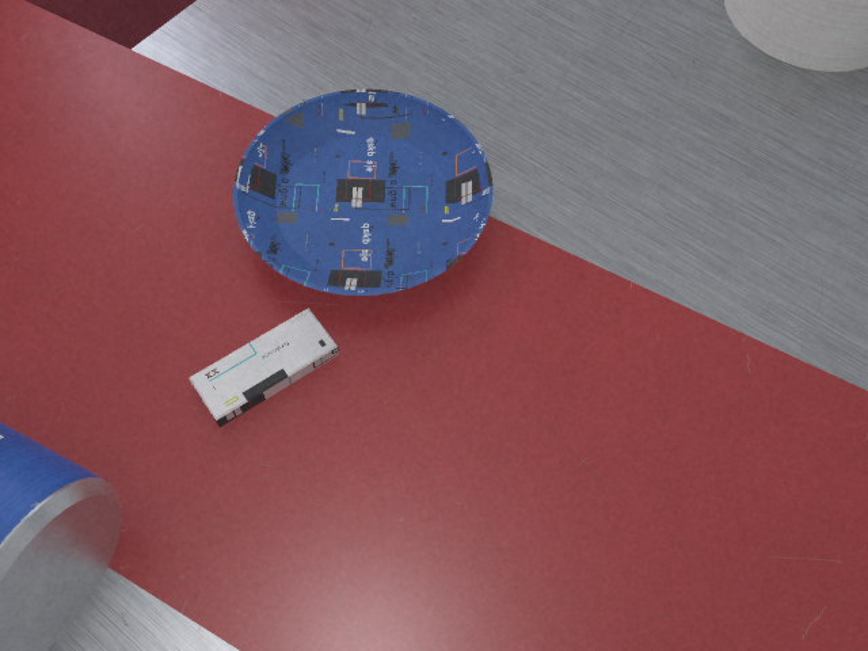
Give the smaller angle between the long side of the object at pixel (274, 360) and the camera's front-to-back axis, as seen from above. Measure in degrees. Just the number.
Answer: 52
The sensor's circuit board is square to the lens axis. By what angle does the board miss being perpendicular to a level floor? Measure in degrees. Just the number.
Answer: 61
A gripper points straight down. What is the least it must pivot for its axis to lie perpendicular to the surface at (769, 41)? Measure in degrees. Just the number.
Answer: 90
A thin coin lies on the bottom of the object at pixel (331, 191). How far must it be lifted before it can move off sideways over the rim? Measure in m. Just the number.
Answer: 0.014
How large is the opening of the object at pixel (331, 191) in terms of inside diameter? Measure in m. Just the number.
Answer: 0.116
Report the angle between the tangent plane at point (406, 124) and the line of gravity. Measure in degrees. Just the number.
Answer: 52
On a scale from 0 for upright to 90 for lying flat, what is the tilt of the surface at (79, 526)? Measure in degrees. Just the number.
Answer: 0
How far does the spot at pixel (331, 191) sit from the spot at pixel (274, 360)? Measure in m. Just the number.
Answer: 0.094
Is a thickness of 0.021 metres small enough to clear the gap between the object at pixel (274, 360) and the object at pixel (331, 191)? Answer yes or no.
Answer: no
